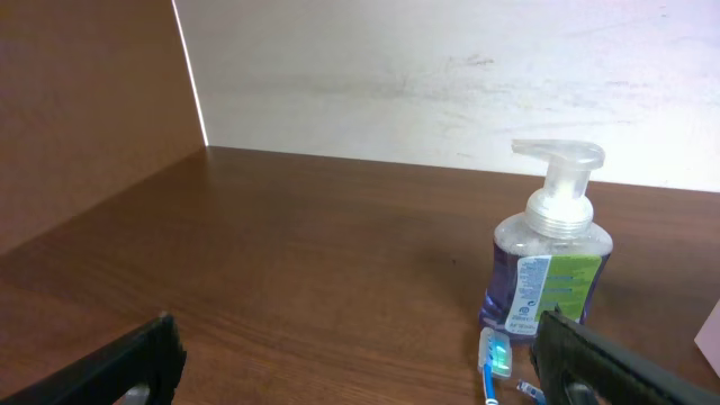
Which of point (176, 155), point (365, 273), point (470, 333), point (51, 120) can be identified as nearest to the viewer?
point (470, 333)

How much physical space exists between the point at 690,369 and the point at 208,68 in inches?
30.77

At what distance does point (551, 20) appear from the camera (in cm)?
48.6

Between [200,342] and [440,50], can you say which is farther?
[440,50]

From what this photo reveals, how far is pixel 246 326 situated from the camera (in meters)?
0.329

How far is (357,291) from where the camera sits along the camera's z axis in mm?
367

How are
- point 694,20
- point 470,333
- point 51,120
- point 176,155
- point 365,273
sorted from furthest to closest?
1. point 176,155
2. point 51,120
3. point 694,20
4. point 365,273
5. point 470,333

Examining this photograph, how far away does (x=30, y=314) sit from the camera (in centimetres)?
35.2

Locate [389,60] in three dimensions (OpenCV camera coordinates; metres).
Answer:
(0.045, -0.227, 0.577)

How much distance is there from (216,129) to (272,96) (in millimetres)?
163

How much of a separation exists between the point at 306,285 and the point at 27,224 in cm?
39.5

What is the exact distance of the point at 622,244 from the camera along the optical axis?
41.8 cm

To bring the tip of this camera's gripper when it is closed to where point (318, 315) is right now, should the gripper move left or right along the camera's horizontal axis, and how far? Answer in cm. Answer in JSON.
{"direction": "left", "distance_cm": 3.8}

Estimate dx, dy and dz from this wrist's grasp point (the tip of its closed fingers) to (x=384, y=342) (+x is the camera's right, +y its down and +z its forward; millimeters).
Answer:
(21, 85, 215)

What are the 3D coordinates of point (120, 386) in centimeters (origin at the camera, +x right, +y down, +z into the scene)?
(-4.7, 3.6, 7.1)

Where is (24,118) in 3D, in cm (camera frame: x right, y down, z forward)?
(-42.6, -10.7, 45.7)

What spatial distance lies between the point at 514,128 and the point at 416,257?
0.960 feet

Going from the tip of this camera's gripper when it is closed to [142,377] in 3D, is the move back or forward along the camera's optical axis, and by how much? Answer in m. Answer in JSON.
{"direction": "back", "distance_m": 0.017}

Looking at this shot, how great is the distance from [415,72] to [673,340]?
45.5cm

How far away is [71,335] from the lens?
0.327 meters

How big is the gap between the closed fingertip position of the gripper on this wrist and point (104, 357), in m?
0.055

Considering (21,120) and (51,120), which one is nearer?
(21,120)

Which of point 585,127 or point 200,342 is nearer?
point 200,342

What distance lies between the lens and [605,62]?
1.602 feet

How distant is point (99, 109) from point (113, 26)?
131 millimetres

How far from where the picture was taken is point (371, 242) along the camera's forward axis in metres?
0.442

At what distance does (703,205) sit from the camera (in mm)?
489
